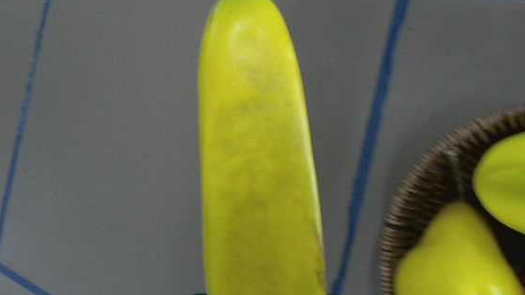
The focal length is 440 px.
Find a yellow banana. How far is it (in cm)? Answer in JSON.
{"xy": [261, 218], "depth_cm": 12.5}
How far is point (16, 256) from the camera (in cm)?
52.4
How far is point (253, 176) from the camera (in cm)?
12.7
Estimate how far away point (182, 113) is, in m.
0.44
